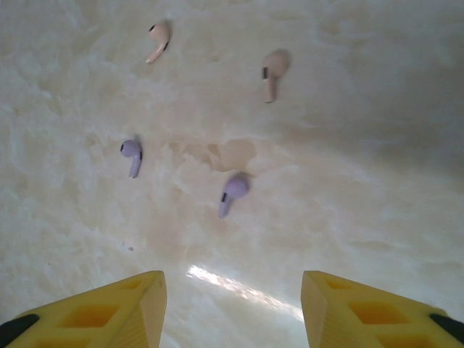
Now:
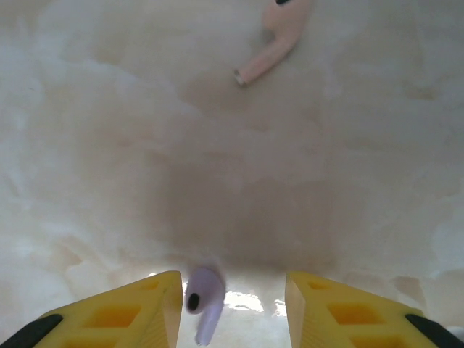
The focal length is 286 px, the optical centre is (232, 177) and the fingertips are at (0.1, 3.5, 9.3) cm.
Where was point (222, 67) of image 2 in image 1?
[139, 57]
